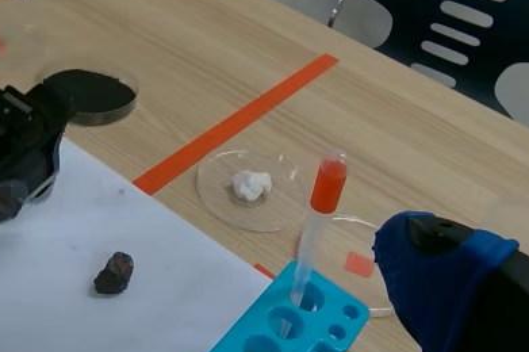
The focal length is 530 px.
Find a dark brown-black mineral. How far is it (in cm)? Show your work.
Pixel: (112, 279)
Opposite edges: (102, 294), (130, 256)
Apparent size = √((130 − 102)² + (294 − 256)²) = 47 px
Real size ≈ 2.9 cm
Distance from the camera = focal length × real size / apparent size = 530 × 2.9 / 47 = 32.7 cm
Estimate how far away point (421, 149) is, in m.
0.52
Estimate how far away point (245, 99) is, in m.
0.52
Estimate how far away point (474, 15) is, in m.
1.14
